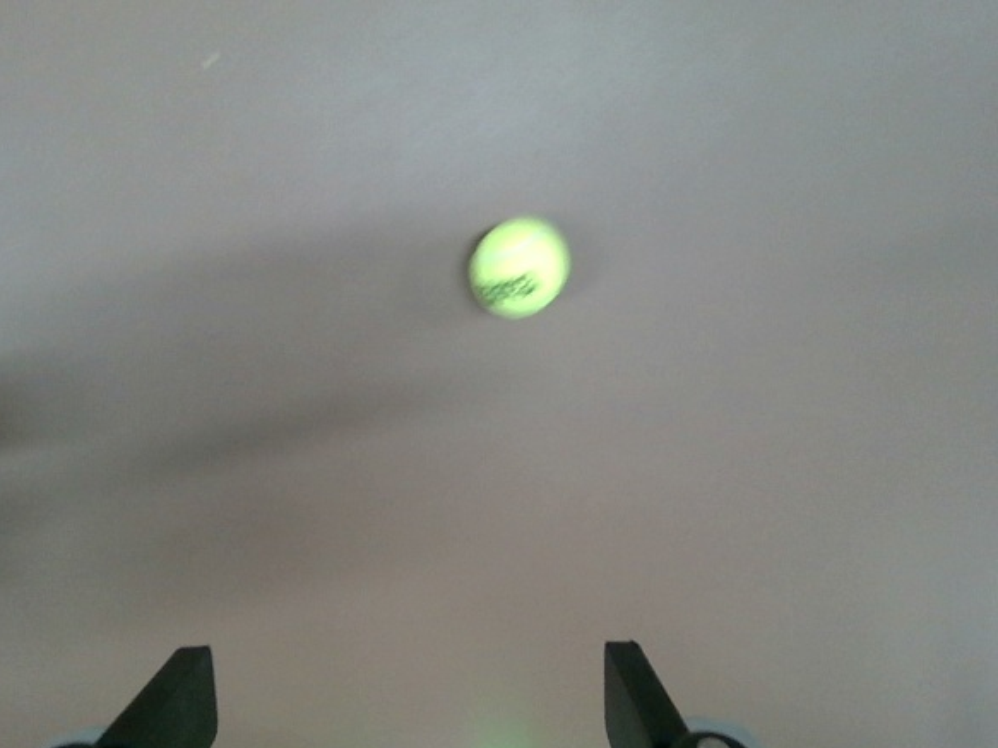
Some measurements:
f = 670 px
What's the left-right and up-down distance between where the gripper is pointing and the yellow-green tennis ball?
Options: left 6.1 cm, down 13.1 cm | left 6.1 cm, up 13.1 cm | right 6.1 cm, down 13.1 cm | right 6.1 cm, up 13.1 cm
right 6.1 cm, up 13.1 cm
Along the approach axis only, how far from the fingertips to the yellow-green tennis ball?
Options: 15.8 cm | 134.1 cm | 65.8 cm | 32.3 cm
32.3 cm
